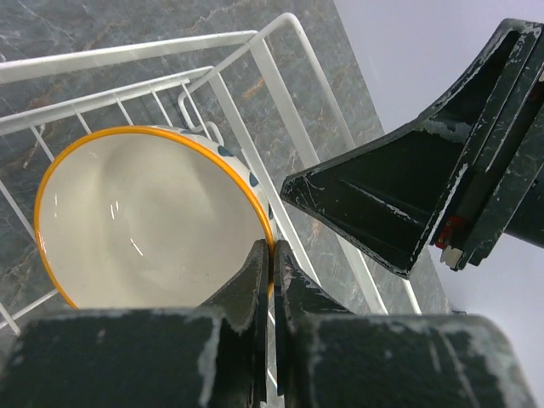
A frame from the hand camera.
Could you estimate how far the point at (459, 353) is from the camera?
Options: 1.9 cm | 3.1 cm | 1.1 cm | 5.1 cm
3.1 cm
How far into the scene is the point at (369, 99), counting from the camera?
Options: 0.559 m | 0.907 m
0.559 m
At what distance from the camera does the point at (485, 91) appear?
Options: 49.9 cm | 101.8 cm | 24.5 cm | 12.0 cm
12.0 cm
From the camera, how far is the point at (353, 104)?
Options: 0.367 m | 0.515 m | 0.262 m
0.515 m
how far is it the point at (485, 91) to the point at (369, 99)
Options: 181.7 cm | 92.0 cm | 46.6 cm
46.6 cm
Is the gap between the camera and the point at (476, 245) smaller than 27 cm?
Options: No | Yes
Yes
